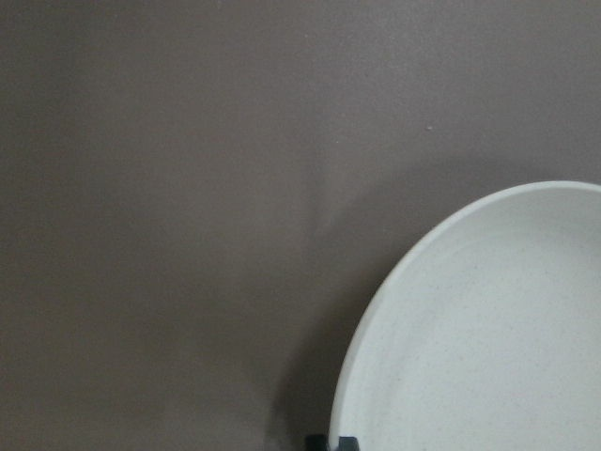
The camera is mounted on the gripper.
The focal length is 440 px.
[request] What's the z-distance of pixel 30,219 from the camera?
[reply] 15.8 cm
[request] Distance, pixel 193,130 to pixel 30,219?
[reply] 6.8 cm
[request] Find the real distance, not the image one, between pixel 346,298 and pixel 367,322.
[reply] 1.6 cm
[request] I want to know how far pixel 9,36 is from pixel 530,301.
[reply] 23.8 cm
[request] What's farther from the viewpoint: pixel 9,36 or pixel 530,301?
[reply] pixel 530,301
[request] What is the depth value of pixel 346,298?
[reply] 18.1 cm
